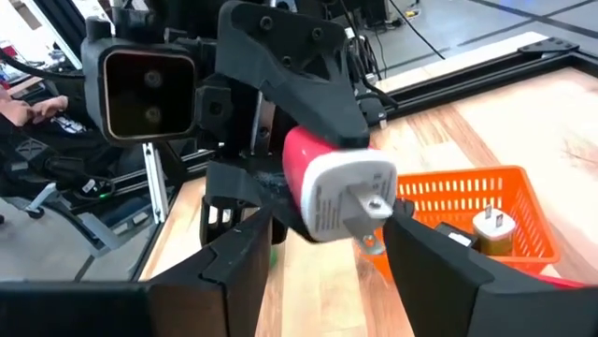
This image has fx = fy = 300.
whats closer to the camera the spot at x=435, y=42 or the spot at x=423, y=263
The spot at x=423, y=263.
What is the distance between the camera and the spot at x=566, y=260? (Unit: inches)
10.7 in.
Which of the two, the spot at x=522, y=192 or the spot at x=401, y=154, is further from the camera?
The spot at x=401, y=154.
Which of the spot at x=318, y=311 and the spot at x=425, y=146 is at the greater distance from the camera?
The spot at x=425, y=146.
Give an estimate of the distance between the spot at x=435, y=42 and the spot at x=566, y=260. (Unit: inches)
124.0 in.
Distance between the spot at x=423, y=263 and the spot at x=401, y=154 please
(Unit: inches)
16.1 in.
